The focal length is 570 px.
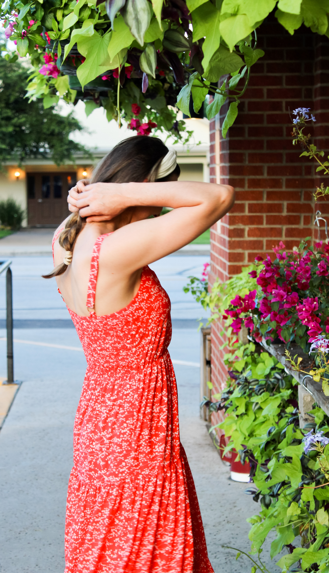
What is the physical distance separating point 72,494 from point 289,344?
3.41 ft

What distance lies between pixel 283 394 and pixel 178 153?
20.9m

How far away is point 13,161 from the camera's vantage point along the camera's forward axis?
2902cm

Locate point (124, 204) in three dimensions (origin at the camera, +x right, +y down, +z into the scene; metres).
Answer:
(-0.12, -0.25, 1.71)

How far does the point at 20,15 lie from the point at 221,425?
227cm

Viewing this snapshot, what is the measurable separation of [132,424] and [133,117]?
3.07 metres

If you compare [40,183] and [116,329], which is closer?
[116,329]

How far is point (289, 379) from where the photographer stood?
2.88 metres

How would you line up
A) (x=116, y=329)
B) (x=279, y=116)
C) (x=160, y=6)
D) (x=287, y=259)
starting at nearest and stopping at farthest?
(x=160, y=6) → (x=116, y=329) → (x=287, y=259) → (x=279, y=116)

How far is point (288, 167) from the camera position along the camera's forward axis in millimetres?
3623

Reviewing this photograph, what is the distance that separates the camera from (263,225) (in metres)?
3.67

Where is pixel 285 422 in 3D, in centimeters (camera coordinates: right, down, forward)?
(56, 63, 266)

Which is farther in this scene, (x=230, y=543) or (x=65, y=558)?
(x=230, y=543)

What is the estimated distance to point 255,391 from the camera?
292cm

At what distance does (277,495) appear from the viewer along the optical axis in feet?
7.69

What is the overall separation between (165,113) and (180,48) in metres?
3.41

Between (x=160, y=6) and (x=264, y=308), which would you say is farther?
(x=264, y=308)

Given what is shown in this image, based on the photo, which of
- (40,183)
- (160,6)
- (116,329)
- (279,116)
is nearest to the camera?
(160,6)

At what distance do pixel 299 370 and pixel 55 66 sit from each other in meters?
2.62

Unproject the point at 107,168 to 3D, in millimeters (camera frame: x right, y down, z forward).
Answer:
(-181, -375, 1816)

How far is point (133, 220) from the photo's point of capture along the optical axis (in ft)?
6.25

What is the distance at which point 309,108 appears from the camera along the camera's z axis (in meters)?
2.61

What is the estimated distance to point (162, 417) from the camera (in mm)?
1839
